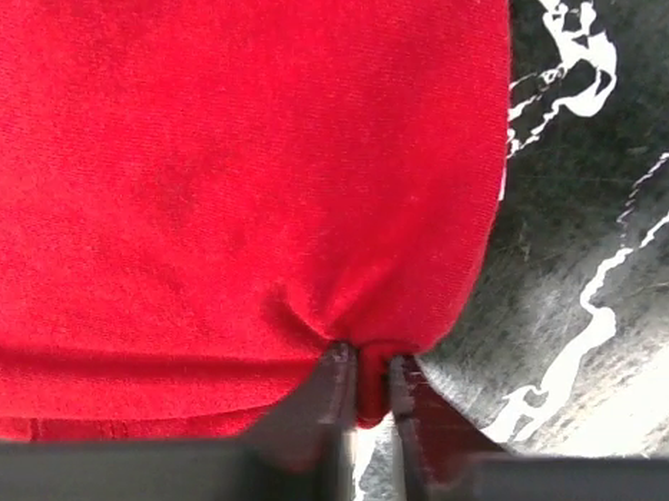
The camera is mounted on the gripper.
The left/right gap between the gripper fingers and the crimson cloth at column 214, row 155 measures 38 mm left.
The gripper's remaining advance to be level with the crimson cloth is 27 mm.
